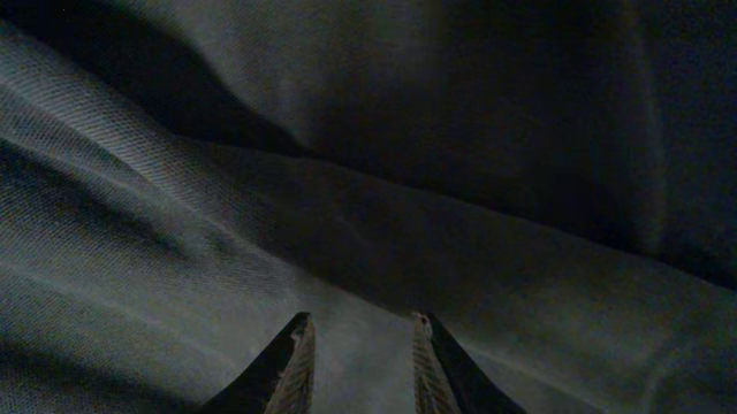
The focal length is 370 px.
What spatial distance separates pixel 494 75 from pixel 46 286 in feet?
0.503

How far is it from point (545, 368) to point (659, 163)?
3.34 inches

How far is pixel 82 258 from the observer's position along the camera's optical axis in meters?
0.112

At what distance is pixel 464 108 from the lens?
118 mm

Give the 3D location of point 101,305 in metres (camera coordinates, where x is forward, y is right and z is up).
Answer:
(0.117, -0.083, -0.032)

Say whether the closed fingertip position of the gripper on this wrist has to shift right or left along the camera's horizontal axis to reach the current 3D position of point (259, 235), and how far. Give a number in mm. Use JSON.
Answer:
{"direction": "left", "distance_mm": 31}

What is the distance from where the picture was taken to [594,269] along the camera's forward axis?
13.2 centimetres

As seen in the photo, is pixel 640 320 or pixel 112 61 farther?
pixel 640 320

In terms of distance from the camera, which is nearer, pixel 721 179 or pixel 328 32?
pixel 328 32

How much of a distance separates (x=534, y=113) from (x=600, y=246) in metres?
0.054

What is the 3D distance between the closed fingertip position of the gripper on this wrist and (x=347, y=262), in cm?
3.2

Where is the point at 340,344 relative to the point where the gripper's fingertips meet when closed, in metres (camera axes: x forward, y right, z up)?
(0.035, -0.008, -0.014)

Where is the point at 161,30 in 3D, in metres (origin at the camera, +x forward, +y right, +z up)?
(0.103, -0.057, 0.049)

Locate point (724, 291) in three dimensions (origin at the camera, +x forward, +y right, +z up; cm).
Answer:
(14.1, 13.7, -3.3)

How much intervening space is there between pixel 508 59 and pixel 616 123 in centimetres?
4.5

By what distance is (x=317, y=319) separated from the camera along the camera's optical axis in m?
0.127

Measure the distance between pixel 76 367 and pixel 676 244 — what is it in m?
0.214

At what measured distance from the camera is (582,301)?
13.4 centimetres

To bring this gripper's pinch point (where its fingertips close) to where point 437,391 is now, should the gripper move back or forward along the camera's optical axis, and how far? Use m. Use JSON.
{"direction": "back", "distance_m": 0.025}

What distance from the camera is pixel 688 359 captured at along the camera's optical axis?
0.149 meters

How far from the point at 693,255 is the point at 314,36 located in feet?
0.518

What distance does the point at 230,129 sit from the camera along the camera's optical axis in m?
0.111

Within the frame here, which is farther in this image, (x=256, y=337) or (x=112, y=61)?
(x=256, y=337)

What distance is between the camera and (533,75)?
0.387 feet

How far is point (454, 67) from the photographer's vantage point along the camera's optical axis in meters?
0.115
